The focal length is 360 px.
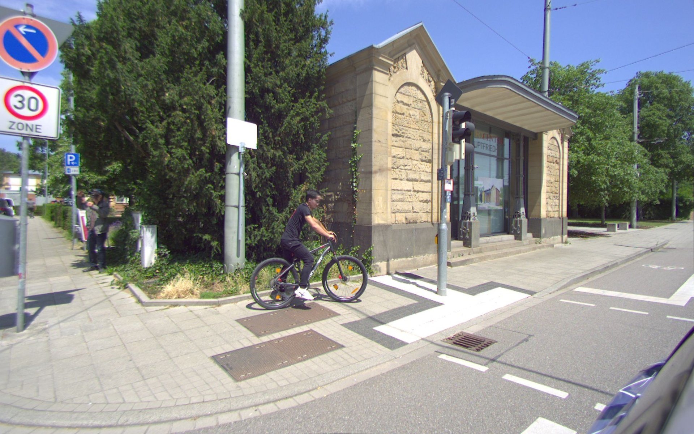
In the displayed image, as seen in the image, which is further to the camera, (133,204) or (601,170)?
(601,170)

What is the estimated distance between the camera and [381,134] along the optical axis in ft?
24.3

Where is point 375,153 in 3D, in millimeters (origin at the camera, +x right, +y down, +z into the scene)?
(677, -1166, 7313)

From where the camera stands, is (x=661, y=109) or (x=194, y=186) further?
(x=661, y=109)

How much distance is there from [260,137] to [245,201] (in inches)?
49.9

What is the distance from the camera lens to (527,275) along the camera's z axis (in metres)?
7.85

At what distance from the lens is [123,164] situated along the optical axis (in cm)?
813

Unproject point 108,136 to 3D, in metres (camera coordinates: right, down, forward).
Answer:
(-4.64, -1.46, 7.14)

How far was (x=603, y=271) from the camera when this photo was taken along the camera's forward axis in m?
8.97

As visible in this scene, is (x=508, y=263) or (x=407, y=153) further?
(x=508, y=263)

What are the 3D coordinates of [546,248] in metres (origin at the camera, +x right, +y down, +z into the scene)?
(6.90, 1.15, 12.11)

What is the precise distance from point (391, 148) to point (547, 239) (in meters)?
9.08

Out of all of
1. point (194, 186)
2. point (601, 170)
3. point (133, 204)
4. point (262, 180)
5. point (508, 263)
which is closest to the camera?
point (194, 186)

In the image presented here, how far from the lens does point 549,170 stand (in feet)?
45.3

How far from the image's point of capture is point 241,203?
700 centimetres

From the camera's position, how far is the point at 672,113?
33538 mm

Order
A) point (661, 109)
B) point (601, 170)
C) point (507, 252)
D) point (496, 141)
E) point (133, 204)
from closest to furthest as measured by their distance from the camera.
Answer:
point (133, 204) → point (507, 252) → point (496, 141) → point (601, 170) → point (661, 109)

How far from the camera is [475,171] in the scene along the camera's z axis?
1151 cm

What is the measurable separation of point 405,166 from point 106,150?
20.6 ft

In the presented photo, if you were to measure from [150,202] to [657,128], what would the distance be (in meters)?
41.0

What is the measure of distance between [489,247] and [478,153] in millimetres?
2960

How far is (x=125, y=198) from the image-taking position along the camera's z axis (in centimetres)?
779

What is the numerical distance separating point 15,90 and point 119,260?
13.5 ft
